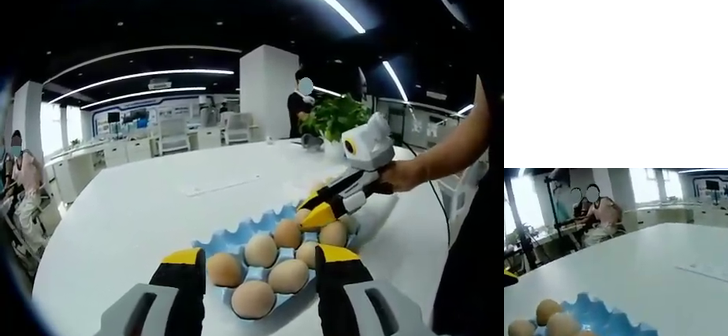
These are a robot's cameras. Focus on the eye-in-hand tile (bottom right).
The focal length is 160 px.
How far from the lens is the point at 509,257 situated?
1.834 ft

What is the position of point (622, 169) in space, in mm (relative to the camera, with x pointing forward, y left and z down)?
(4054, -179, -2323)

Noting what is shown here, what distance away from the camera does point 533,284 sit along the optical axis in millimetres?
419

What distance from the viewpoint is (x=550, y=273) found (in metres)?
0.483

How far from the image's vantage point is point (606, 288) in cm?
31.8

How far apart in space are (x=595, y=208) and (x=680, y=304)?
2.172 m

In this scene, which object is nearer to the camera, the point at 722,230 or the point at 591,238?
the point at 722,230

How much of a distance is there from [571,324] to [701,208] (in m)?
2.684

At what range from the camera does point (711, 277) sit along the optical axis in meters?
0.287

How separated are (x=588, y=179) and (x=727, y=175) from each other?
501.0 cm

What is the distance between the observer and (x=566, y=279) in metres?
0.405

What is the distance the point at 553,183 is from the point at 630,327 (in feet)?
6.450

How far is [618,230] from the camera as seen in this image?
2.311 m

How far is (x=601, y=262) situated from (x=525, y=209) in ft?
13.756

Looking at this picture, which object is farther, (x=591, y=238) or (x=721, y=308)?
(x=591, y=238)

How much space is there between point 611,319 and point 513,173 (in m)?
4.630

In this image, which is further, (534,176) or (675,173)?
(675,173)

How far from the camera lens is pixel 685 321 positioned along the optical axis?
188mm

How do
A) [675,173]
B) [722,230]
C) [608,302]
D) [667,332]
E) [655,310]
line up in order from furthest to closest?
[675,173]
[722,230]
[608,302]
[655,310]
[667,332]

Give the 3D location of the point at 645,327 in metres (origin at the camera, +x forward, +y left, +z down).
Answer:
(0.150, -0.031, 0.077)

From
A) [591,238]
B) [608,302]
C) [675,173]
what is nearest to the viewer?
[608,302]

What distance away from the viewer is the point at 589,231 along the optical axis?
2.340m

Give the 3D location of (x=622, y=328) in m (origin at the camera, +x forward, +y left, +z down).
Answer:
(0.170, -0.008, 0.089)
